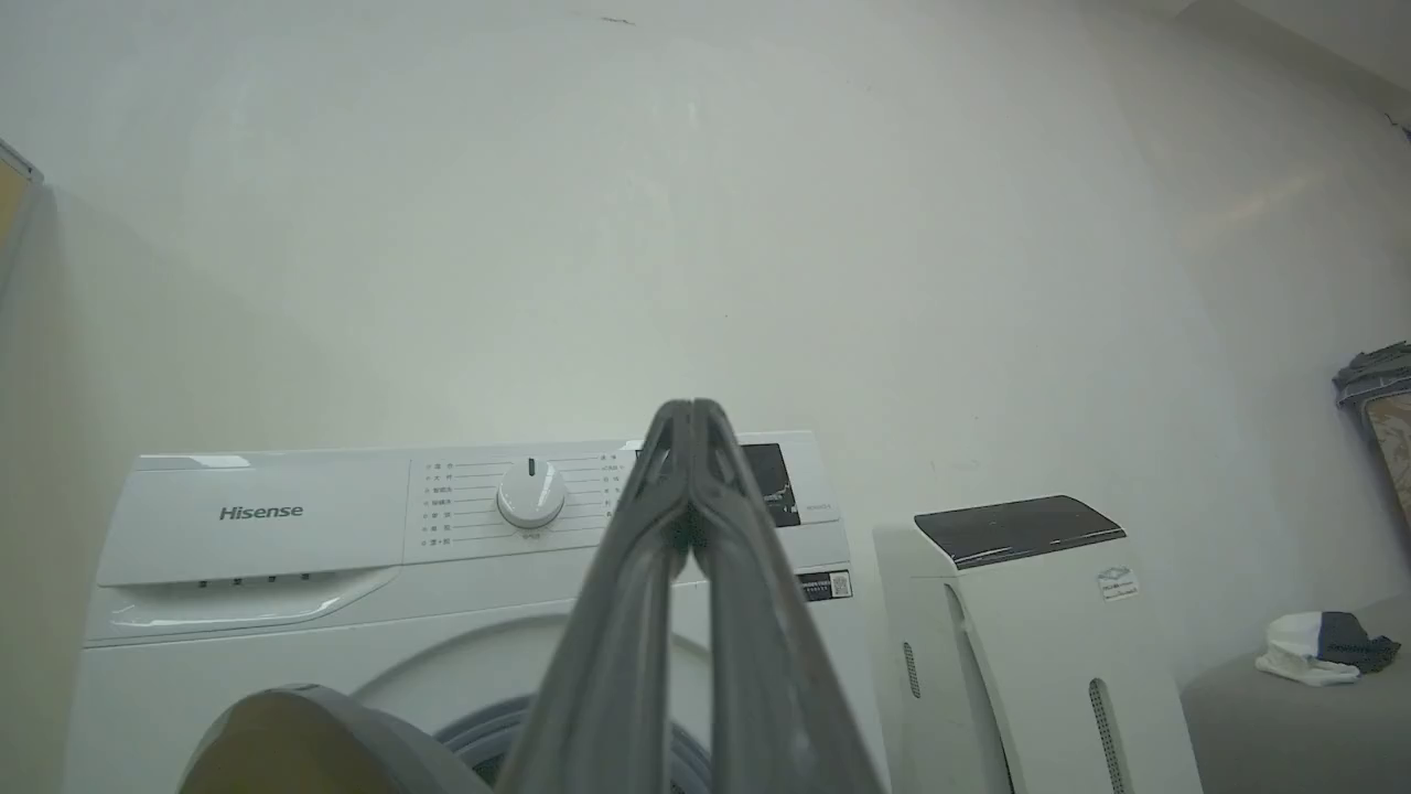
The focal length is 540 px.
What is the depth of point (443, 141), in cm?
97.1
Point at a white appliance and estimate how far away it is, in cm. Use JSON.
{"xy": [1041, 704], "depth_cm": 69.6}
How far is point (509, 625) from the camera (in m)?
0.429
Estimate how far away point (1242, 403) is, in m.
1.317
